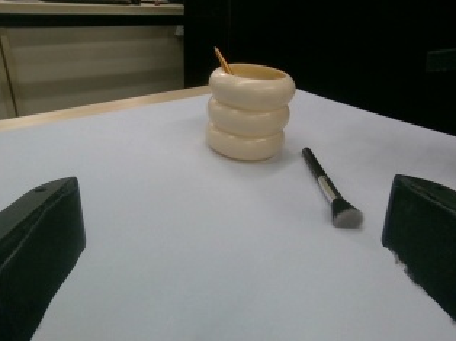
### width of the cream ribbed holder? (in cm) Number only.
9.3

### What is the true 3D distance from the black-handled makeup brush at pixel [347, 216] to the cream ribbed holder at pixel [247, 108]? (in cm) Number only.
15.1

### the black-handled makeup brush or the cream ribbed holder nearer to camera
black-handled makeup brush

